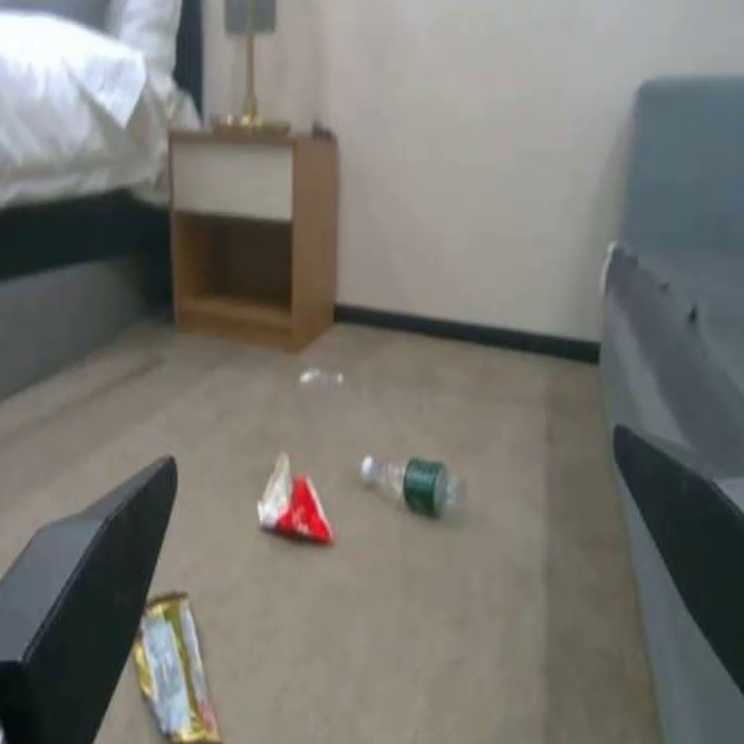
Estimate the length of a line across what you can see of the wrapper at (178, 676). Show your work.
Actual size: about 6.6 cm
Opposite edges: (140, 685), (204, 671)
Size in the image = sqrt((204 - 140)^2 + (685 - 671)^2) = 66 px
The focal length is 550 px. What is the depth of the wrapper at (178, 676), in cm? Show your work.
Depth = focal length * actual size / size in the image = 550 * 6.6 / 66 = 55.0 cm
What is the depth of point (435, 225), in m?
1.67
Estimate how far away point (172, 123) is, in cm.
164.2
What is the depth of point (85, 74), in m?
1.25
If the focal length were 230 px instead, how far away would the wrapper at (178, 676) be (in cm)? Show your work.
Depth = focal length * actual size / size in the image = 230 * 6.6 / 66 = 23.0 cm
